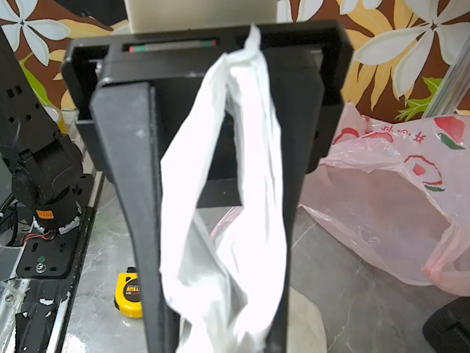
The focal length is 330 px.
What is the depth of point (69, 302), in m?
0.455
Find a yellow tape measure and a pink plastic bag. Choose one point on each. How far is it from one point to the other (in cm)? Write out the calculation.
Yellow tape measure: at (127, 301), depth ≈ 43.0 cm
Pink plastic bag: at (434, 177), depth ≈ 44.0 cm
Difference in the image plane ≈ 43.0 cm
Depth difference = 44.0 − 43.0 = 1.0 cm
Straight-line distance = √(difference in the image plane² + depth difference²) = √(43.0² + 1.0²) = 43.0 cm
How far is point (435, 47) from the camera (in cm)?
67.2
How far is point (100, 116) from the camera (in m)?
0.104
